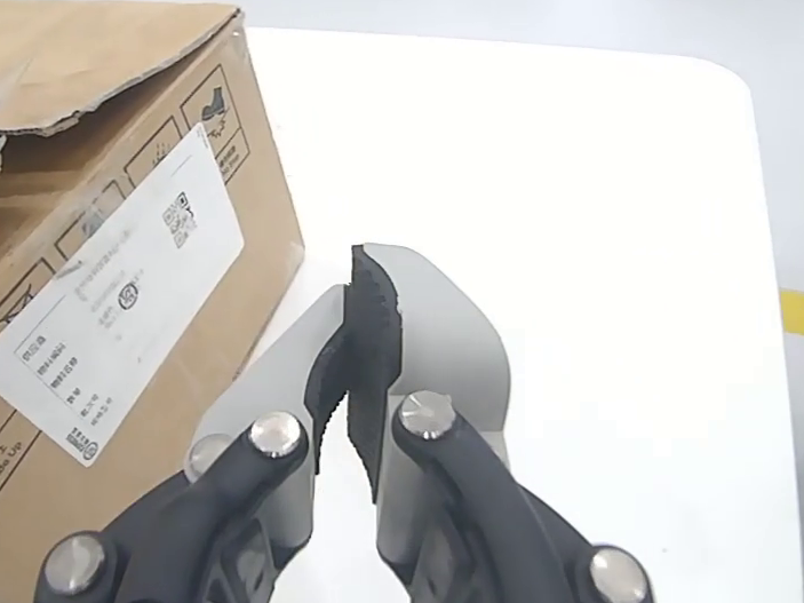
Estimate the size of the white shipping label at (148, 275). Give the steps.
Actual size ≈ 12.5 cm
Endpoints: (28, 418), (224, 187)
Apparent size = sqrt((224 - 28)^2 + (418 - 187)^2) = 303 px
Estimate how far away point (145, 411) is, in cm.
24.3
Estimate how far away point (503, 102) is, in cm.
43.6
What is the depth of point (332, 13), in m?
1.83
